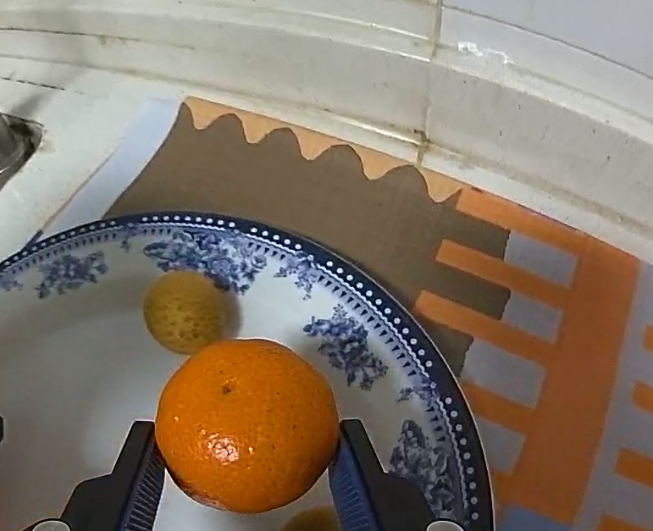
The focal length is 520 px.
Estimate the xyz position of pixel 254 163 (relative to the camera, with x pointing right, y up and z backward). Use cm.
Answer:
(-2.9, 4.3, -21.3)

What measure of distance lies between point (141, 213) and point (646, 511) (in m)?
0.210

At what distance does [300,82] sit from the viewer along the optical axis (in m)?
0.231

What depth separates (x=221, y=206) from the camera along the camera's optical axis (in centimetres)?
20.4

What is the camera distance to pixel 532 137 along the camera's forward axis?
198 mm

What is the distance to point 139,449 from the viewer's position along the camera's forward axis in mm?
99

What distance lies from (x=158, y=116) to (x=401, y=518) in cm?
21.7

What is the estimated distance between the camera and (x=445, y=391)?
0.147 meters

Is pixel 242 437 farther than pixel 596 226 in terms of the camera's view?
No

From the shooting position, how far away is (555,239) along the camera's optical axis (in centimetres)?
19.0

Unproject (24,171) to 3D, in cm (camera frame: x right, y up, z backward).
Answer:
(-15.2, 5.0, -23.1)

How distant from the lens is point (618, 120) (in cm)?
17.6

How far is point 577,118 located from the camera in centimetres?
18.1

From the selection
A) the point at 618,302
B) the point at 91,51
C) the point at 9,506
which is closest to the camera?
the point at 9,506

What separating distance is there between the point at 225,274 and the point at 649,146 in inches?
6.67

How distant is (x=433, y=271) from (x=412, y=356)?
0.042m

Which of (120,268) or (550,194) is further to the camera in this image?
(550,194)

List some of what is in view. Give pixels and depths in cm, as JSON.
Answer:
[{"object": "bumpier mandarin", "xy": [246, 423], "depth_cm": 9.6}, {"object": "patterned mat", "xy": [619, 388], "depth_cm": 15.9}]
